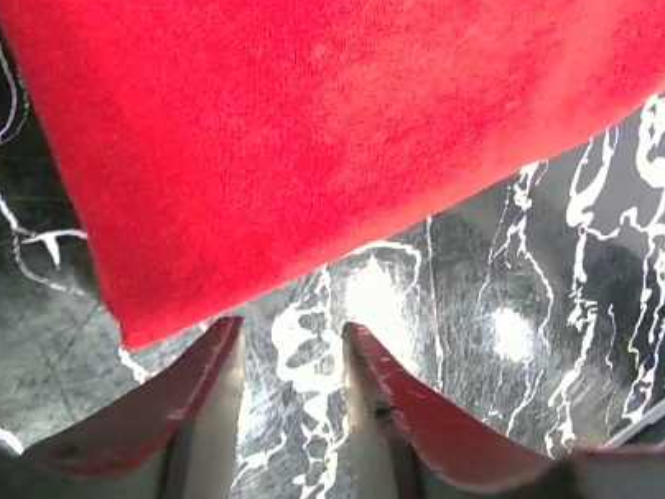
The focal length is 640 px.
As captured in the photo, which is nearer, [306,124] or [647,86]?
[306,124]

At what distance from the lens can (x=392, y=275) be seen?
21.7cm

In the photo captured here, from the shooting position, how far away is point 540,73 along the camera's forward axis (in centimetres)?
19.4

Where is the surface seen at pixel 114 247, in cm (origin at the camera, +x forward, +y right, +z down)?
(14.6, -5.0, 0.0)

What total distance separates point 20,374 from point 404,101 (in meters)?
0.12

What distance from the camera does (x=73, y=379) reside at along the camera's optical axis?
167 millimetres

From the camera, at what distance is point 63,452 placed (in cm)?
7.1

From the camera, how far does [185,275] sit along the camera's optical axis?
0.511ft

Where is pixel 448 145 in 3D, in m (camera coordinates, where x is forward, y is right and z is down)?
(0.185, 0.033, -0.030)

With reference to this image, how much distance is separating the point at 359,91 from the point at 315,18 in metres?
0.02

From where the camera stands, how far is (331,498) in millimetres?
253

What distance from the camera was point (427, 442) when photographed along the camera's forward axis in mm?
80

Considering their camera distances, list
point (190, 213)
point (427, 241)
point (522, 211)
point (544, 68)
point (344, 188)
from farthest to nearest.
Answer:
point (522, 211)
point (427, 241)
point (544, 68)
point (344, 188)
point (190, 213)

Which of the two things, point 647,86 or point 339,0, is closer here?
point 339,0

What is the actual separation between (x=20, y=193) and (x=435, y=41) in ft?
0.36

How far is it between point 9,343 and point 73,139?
2.20 inches

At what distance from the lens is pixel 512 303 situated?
0.26 m

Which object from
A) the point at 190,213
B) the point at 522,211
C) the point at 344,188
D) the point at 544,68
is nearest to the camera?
the point at 190,213

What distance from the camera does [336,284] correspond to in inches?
8.06

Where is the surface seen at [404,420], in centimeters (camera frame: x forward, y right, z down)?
(8.8, 1.0, 2.4)

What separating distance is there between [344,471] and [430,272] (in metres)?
0.09

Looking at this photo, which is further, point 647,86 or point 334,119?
point 647,86
